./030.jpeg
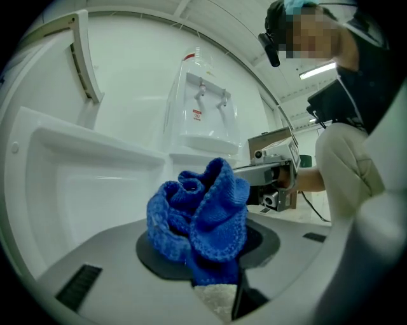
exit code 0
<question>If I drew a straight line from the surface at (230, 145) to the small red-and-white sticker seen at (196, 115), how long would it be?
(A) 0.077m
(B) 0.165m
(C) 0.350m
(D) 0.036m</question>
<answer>B</answer>
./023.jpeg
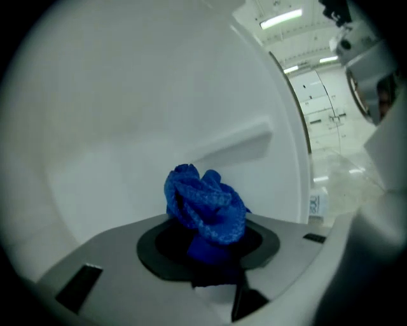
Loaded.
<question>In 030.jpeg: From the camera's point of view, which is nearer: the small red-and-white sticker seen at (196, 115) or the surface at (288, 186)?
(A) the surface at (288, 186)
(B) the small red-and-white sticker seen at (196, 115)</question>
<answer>A</answer>
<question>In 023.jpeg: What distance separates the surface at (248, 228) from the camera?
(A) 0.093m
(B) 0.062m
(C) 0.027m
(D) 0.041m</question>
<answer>B</answer>
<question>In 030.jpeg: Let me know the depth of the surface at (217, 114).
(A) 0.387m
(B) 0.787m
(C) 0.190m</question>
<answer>A</answer>
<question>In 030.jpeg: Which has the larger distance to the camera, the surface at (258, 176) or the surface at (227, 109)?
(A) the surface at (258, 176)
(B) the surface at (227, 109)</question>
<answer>B</answer>
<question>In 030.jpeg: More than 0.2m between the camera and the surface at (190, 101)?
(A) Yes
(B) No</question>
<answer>A</answer>
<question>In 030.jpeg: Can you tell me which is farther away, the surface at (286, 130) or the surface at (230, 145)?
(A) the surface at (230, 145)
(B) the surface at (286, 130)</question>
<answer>B</answer>
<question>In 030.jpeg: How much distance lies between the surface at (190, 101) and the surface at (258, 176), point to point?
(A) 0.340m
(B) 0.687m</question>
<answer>A</answer>
